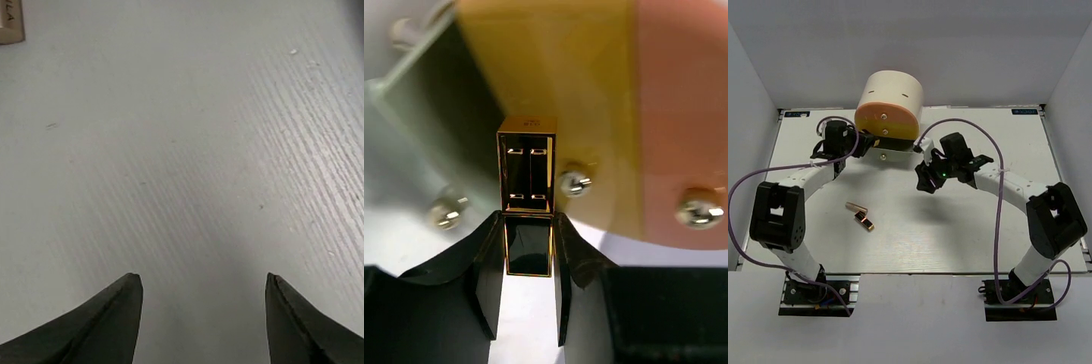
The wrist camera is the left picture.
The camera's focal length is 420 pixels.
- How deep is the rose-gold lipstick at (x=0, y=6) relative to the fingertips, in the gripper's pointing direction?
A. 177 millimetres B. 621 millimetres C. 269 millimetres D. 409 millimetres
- A
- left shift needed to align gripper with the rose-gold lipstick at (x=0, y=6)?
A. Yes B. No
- A
